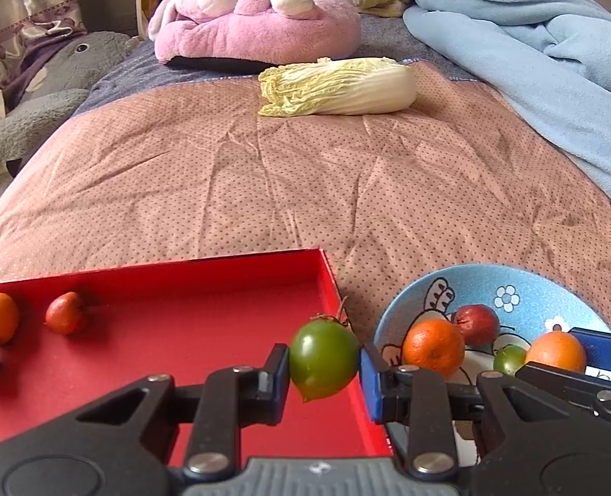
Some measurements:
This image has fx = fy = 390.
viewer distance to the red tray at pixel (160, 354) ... 9.5 inches
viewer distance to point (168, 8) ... 24.2 inches
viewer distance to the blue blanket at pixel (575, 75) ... 16.5 inches
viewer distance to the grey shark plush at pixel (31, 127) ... 26.4 inches
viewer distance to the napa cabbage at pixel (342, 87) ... 18.2 inches
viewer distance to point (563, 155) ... 17.6 inches
